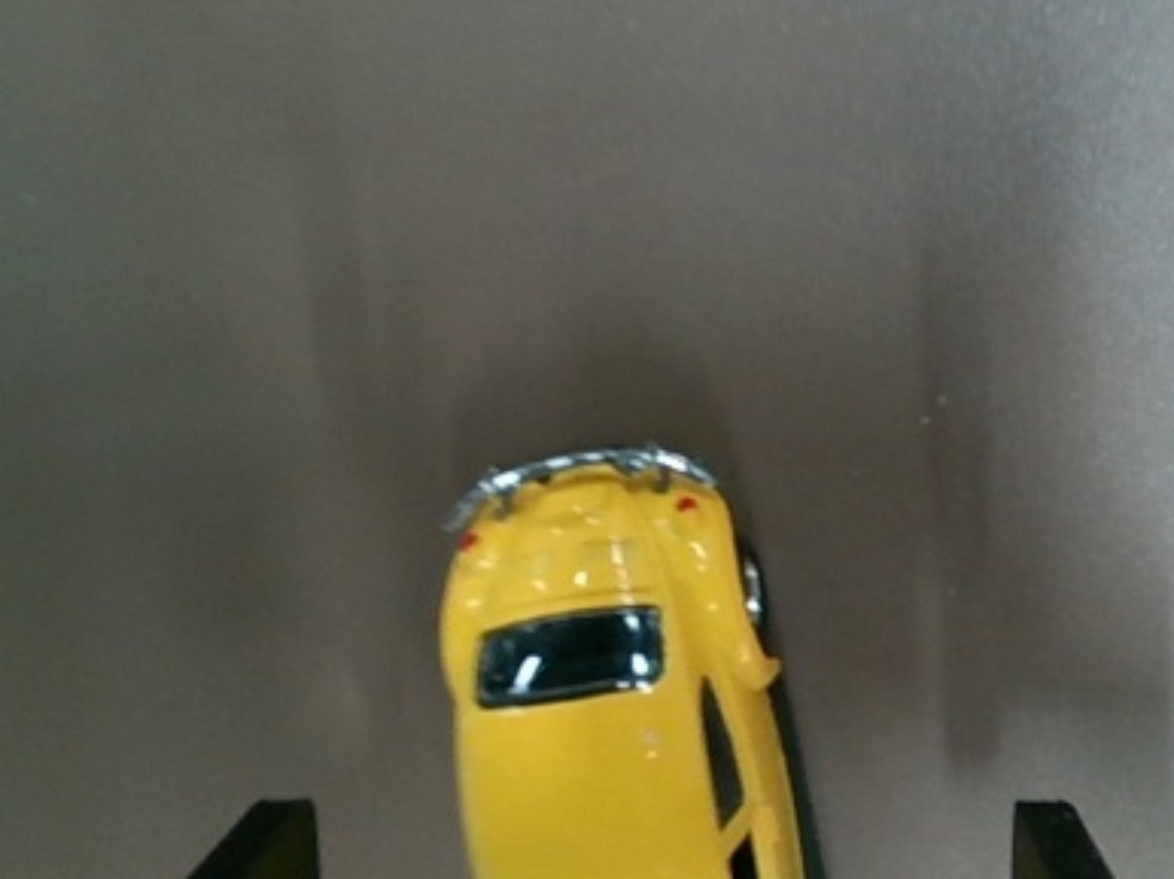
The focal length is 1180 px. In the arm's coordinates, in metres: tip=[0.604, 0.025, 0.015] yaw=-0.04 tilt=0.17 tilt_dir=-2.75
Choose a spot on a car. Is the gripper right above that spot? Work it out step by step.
Car: pixel (634, 807)
Spot straight below the gripper: (668, 823)
Offset right in the image ~ 0.002 m
Offset up in the image ~ 0.017 m
Image right, in the arm's axes = (cos(yaw), sin(yaw)) = (cos(-0.04), sin(-0.04)) = (0.999, -0.040)
Image up, in the arm's axes = (-sin(yaw), cos(yaw)) = (0.040, 0.999)
Move = offset right * image right + offset up * image up = 0.002 * (0.999, -0.040) + 0.017 * (0.040, 0.999) = (0.003, 0.017) m
Target = tip + move = (0.604, 0.025) + (0.003, 0.017) = (0.607, 0.042) m
Length of the move = sqrt(0.003**2 + 0.017**2) = 0.017 m
Lined up (within 0.02 m)? 0.017 < 0.02, so yes
